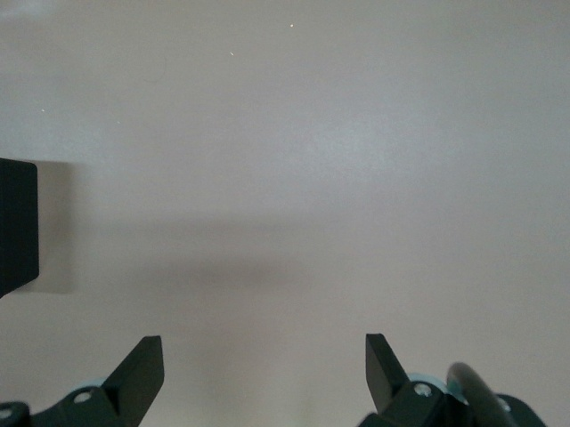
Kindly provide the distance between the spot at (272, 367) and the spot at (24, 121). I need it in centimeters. 65.5 cm
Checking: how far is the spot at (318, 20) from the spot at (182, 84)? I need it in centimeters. 26.3 cm
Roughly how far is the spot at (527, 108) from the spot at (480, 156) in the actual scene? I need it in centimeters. 11.1 cm
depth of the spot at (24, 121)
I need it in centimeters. 62.9 cm
